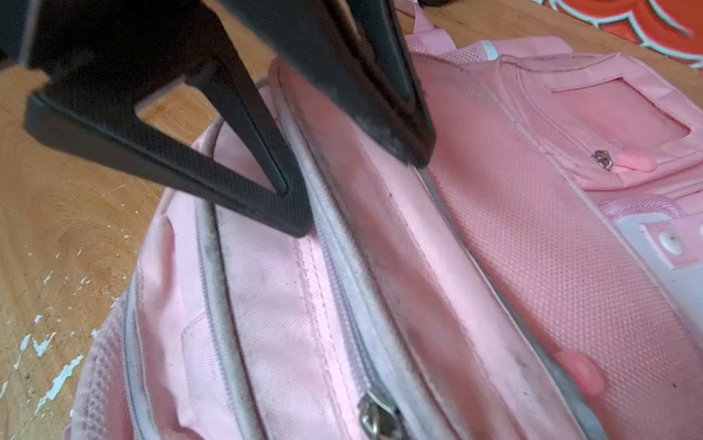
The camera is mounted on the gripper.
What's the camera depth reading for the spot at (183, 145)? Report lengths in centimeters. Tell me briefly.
11.5 cm from the camera.
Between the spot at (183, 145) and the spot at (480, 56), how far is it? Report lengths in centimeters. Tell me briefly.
Around 24.0 cm.
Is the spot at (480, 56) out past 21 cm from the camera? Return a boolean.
True
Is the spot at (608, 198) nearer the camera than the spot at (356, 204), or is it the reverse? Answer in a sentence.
The spot at (356, 204) sits closer.
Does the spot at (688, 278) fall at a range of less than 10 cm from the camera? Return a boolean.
False
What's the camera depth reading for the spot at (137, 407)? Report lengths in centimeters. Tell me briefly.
14.7 cm, roughly.
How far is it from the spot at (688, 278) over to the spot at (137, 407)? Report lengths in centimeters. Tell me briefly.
Looks like 24.9 cm.
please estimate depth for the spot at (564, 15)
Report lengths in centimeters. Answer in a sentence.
The camera is 45.8 cm from the spot at (564, 15).
